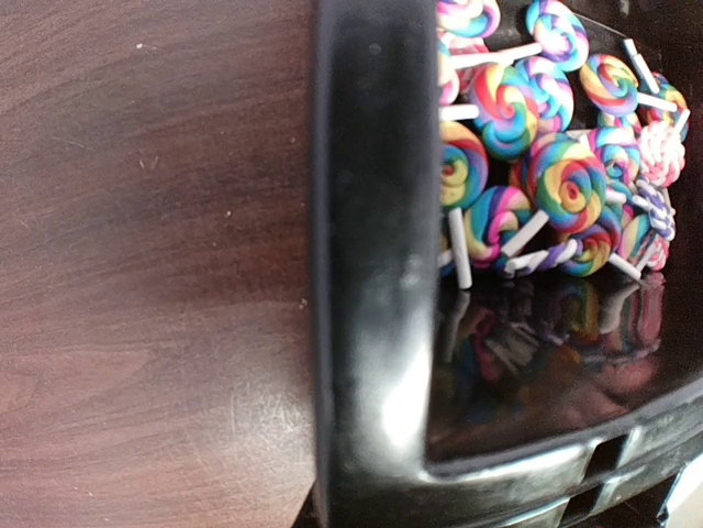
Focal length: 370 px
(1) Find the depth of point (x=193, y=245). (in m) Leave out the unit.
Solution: 0.14
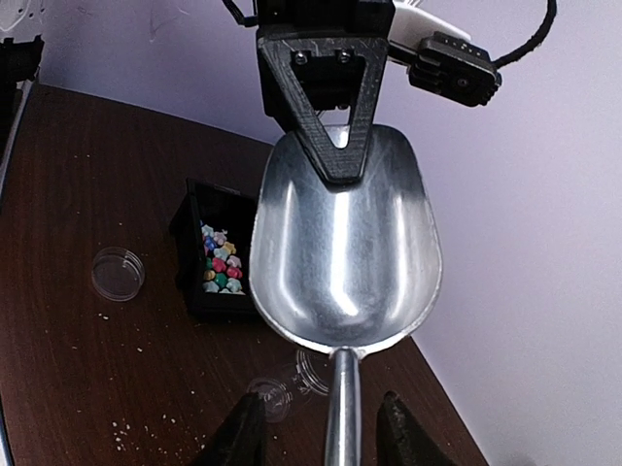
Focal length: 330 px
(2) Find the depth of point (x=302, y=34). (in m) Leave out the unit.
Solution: 0.14
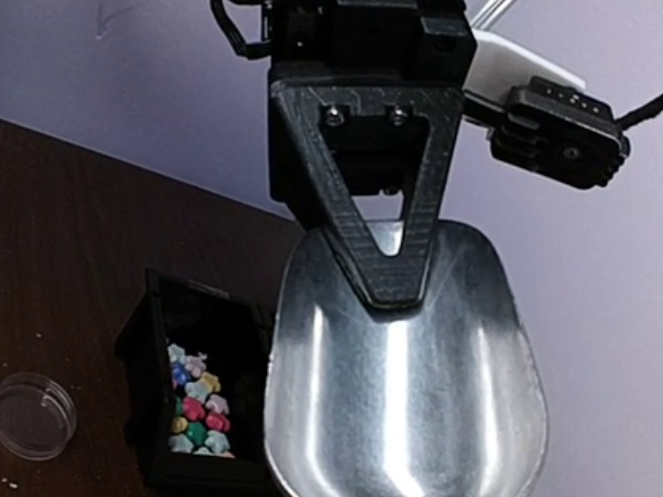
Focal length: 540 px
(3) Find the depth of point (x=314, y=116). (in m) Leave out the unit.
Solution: 0.17
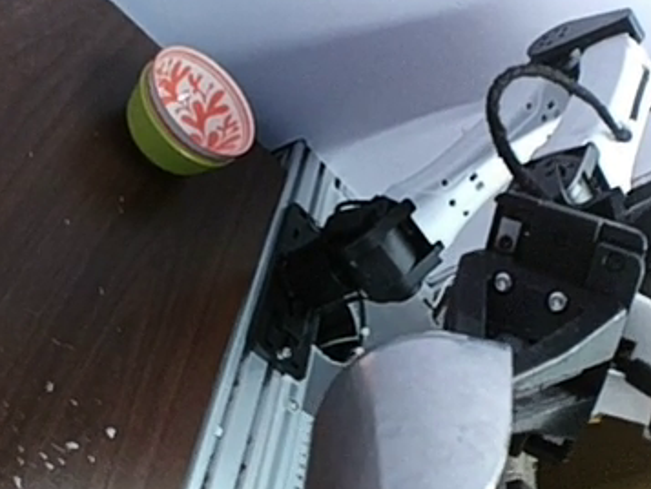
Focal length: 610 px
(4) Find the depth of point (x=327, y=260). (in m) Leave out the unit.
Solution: 0.56
